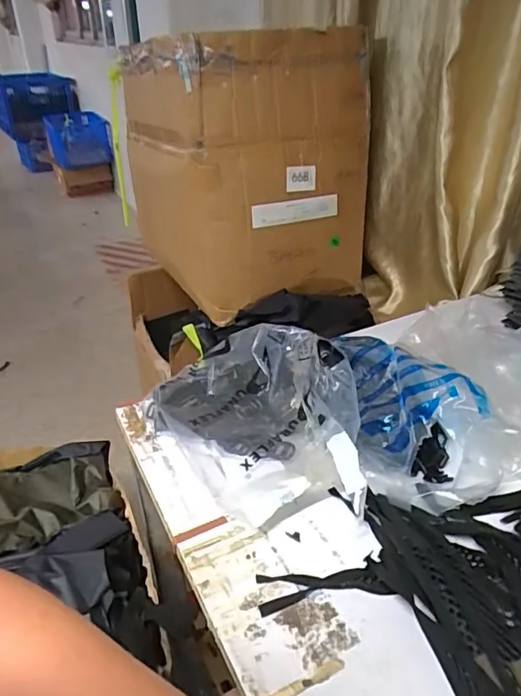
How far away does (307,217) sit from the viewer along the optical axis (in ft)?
3.71

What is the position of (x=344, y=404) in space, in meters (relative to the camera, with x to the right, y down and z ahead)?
(0.110, 0.074, 0.674)

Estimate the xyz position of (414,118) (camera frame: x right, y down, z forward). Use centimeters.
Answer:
(35.8, -53.3, 120.0)

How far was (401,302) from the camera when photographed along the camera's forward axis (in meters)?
1.27

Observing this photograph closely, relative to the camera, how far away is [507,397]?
0.71 meters

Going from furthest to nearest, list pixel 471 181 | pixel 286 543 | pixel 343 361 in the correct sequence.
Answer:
pixel 471 181 > pixel 343 361 > pixel 286 543

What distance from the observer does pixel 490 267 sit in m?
1.02

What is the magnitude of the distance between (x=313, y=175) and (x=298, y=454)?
682mm

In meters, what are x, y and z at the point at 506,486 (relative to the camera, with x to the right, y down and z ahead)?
(0.290, 0.163, 0.609)

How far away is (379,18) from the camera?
44.04 inches

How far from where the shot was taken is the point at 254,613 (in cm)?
49.1

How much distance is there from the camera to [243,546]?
1.820 ft

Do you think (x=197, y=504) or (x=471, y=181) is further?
(x=471, y=181)

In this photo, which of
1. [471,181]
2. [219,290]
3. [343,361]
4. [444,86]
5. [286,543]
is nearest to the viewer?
[286,543]

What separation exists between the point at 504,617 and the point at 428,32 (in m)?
1.16

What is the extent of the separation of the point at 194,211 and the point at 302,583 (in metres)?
0.87

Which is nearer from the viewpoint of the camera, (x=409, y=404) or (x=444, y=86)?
(x=409, y=404)

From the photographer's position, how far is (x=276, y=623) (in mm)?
484

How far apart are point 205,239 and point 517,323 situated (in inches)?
26.93

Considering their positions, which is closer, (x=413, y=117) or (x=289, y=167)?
(x=289, y=167)

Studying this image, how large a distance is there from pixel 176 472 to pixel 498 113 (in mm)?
953

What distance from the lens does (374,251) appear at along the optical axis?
1.37 m

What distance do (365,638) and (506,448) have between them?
0.32 m
